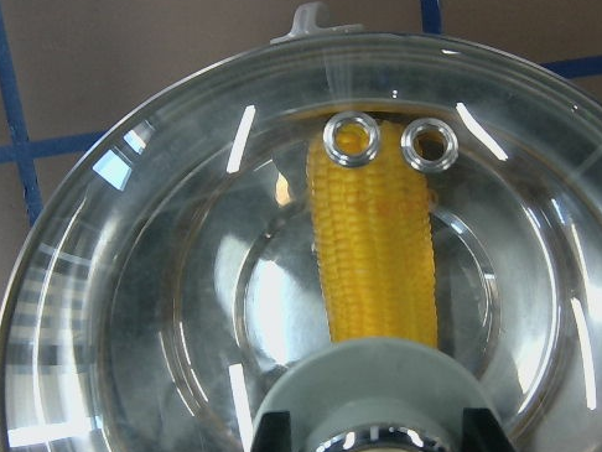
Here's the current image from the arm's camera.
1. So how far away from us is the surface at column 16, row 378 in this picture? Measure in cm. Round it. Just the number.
20
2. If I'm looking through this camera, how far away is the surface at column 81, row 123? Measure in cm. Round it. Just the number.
33
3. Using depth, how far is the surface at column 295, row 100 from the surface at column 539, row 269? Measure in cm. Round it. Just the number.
14
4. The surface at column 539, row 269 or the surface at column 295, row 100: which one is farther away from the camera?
surface at column 539, row 269
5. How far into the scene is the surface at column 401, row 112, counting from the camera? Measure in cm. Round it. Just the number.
20
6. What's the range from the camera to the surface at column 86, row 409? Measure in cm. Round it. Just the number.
22
